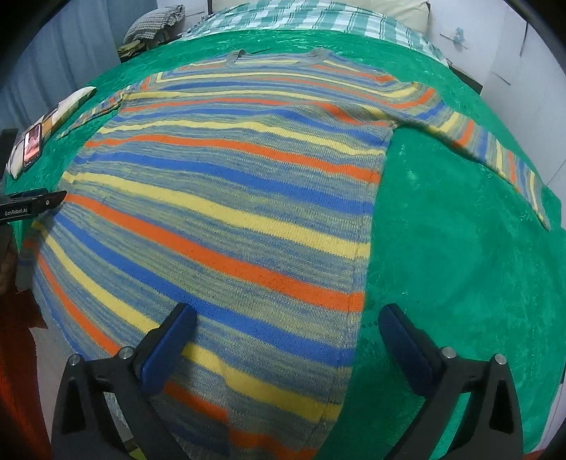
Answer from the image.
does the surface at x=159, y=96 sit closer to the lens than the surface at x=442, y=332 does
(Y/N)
N
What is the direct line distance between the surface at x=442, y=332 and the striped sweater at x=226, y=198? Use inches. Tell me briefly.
Roughly 6.2 inches in a straight line.
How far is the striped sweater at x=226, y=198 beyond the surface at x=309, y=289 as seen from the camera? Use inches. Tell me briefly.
The gap is 1.0 inches.
